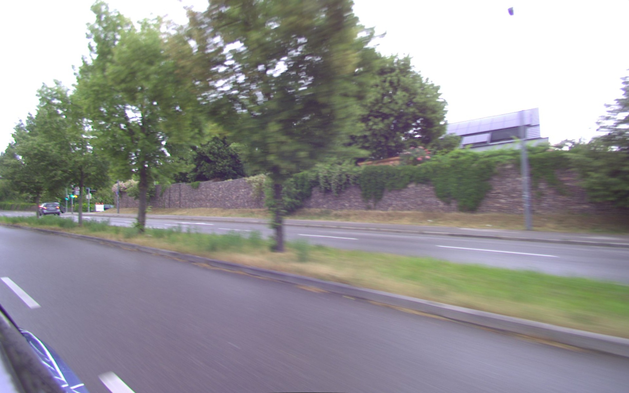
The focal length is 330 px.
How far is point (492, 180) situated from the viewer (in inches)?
700

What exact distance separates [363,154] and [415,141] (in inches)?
668

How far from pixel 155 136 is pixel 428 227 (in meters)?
13.2

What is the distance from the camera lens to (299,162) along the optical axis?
7063mm

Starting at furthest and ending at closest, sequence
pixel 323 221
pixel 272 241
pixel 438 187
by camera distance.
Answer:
pixel 323 221 > pixel 438 187 > pixel 272 241

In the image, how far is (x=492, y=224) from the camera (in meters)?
16.6

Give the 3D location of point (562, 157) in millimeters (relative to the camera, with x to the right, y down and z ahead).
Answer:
(12128, -1786, 15711)

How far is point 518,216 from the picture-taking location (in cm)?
1654

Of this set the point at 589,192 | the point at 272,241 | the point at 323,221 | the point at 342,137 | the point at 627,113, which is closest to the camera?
the point at 342,137

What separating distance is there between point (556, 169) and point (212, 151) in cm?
3038

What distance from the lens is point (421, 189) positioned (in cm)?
2032

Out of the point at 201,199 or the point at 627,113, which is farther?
the point at 201,199

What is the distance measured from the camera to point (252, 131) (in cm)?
712

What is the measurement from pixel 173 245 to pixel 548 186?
17128mm

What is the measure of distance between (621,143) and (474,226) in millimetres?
6502

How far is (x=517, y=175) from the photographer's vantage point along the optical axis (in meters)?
17.0

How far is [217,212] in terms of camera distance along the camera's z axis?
32639 mm

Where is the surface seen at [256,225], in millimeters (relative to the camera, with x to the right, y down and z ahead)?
(-3387, 1863, 20934)

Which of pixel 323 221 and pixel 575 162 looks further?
pixel 323 221

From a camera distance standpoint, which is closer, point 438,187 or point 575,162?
point 575,162

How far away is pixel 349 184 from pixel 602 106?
14051 mm

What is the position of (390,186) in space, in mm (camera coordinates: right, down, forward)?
(5320, -560, 21599)

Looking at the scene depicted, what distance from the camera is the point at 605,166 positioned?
45.8 feet
